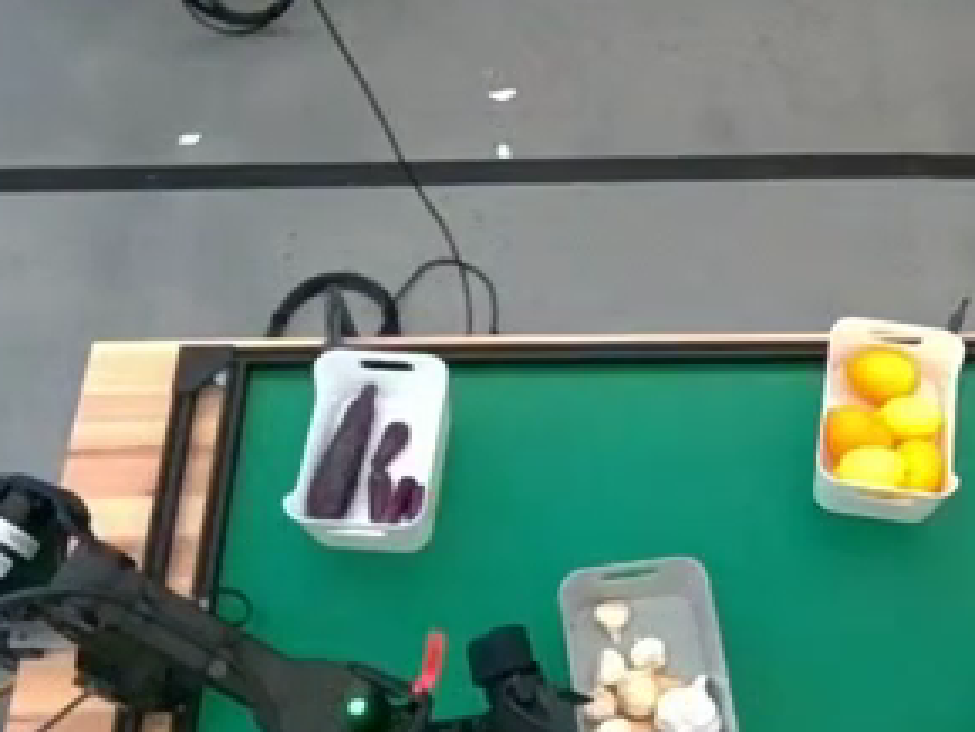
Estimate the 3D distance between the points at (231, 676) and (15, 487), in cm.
18.5
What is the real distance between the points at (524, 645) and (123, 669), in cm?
33.7
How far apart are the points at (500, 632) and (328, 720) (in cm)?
17.1
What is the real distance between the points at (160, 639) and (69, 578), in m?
0.07
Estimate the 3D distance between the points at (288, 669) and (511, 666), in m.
0.19
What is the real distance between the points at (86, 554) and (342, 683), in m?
0.18
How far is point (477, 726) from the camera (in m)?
0.80
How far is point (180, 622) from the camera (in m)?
0.68
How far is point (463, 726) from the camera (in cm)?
80.4
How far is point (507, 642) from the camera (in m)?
0.85
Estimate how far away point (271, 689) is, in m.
0.71
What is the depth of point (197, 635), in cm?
68.9
